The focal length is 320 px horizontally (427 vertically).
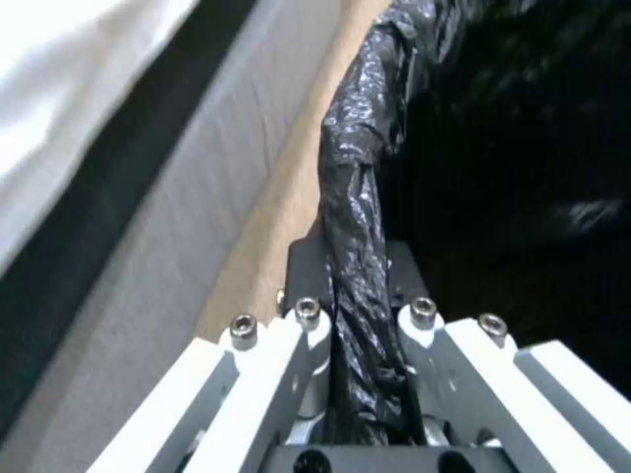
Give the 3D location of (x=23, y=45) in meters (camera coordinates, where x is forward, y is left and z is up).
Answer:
(0.178, 0.163, 0.080)

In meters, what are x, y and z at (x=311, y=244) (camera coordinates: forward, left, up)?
(0.115, 0.002, -0.002)

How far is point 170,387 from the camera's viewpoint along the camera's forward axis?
0.238 feet

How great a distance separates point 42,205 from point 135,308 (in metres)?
0.149

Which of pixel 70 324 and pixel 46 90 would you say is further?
pixel 70 324

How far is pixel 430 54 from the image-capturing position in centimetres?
14.4

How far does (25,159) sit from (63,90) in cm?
4.0

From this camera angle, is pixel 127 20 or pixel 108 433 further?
pixel 108 433

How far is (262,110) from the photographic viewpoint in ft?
1.666

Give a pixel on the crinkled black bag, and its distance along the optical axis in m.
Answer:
[355, 165], 0.113 m

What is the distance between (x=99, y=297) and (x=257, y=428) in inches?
11.79

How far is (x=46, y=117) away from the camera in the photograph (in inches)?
7.71

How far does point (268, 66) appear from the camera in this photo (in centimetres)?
50.3

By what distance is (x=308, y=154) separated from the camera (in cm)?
58.8

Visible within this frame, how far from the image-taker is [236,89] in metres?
0.438

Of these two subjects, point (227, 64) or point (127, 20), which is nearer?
point (127, 20)

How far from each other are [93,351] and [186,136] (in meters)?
0.190

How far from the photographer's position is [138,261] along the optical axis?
333mm
